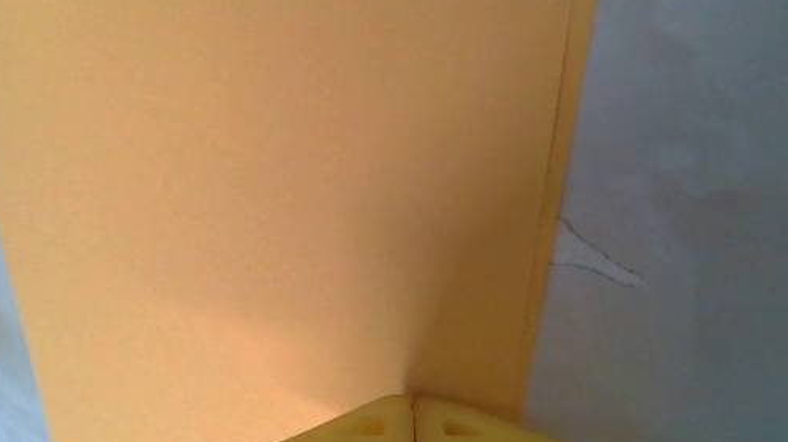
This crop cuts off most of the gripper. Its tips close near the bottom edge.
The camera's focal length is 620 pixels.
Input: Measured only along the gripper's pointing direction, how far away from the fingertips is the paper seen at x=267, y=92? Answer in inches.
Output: 0.3 in
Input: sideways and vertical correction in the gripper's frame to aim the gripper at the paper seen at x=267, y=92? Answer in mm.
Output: left: 19 mm, up: 49 mm
